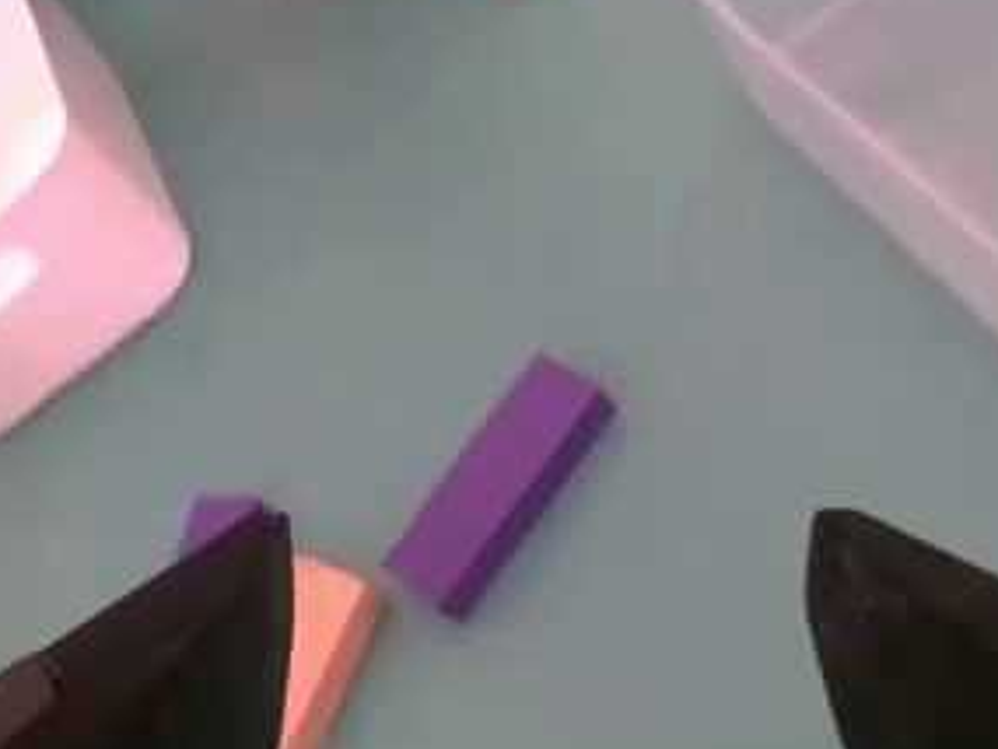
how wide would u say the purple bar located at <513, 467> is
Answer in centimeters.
2.5
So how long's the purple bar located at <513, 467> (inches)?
2.8
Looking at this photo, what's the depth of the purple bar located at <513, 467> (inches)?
11.8
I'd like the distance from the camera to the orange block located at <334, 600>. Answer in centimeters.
31.0
